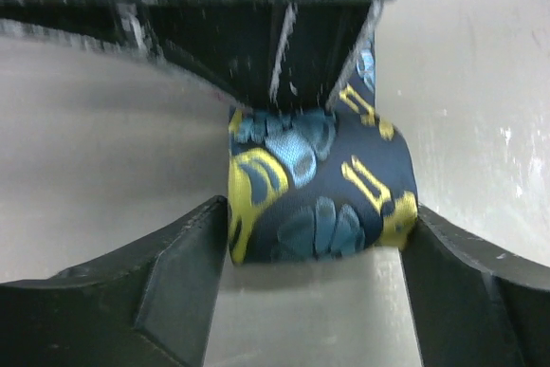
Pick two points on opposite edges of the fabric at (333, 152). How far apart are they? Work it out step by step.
Actual span ≈ 5.8 cm
Opposite edges: (229, 167), (405, 142)
Span in the image = √((405 − 229)² + (167 − 142)²) = 178 px
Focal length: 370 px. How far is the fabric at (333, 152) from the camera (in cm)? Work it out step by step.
Depth = focal length × actual span / span in the image = 370 × 5.8 / 178 = 12.1 cm
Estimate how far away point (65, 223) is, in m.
0.15
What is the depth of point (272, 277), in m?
0.16
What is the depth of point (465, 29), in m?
0.20
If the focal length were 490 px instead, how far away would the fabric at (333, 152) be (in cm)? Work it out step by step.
Depth = focal length × actual span / span in the image = 490 × 5.8 / 178 = 16.0 cm
